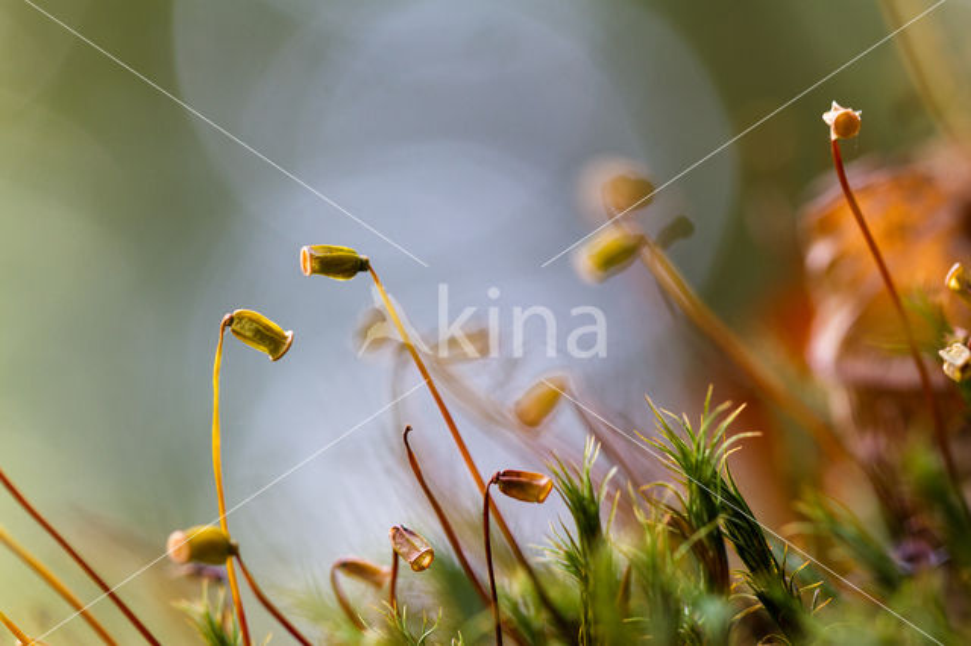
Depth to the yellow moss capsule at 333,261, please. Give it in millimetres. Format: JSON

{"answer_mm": 63}

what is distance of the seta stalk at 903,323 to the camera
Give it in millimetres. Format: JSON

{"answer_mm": 57}

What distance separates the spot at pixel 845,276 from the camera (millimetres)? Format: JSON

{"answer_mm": 75}

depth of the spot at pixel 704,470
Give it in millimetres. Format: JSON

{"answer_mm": 52}

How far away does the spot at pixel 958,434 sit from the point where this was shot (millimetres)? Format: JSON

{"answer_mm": 63}

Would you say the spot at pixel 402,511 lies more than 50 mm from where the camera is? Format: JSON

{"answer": true}

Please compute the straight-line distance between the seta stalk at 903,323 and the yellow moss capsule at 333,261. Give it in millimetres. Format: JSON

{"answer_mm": 33}

